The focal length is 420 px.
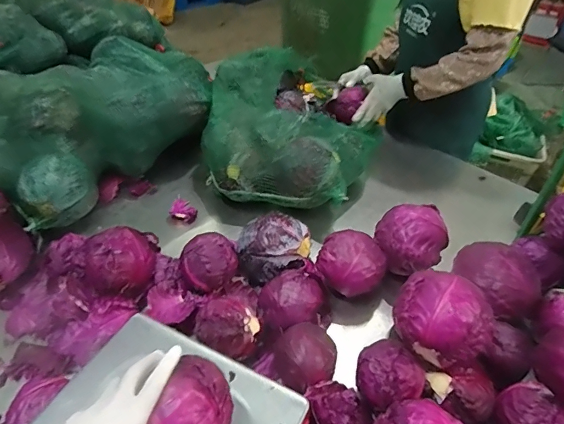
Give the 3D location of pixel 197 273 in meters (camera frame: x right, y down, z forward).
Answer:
(-0.150, 0.110, 0.755)

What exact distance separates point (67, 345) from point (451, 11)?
1179mm

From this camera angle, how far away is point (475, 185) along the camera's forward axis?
1.193m

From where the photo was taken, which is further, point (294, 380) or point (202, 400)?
point (294, 380)

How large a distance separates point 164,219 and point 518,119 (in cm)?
200.7

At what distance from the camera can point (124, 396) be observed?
0.412 meters

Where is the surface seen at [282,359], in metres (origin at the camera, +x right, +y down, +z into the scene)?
(0.001, 0.224, 0.643)

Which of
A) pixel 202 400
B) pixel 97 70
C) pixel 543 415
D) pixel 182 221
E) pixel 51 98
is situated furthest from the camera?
pixel 97 70

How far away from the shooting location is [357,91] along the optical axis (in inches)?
51.03

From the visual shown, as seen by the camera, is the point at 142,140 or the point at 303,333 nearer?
the point at 303,333

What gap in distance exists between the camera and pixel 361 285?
2.572ft

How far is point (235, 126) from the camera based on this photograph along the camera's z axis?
1.096m

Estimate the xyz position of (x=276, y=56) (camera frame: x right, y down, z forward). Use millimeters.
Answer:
(-18, -482, 1310)

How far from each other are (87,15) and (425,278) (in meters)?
1.506

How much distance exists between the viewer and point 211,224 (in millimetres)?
974

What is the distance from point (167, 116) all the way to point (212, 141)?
0.121 meters

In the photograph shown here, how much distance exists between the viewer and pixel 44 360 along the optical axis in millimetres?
683

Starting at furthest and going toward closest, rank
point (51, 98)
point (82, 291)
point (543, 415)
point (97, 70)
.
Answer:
point (97, 70)
point (51, 98)
point (82, 291)
point (543, 415)

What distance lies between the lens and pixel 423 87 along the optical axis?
3.801 feet

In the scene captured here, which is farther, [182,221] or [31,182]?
[182,221]

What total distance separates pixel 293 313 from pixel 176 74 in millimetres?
723

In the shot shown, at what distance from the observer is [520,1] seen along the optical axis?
1025 mm

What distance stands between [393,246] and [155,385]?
0.529 meters
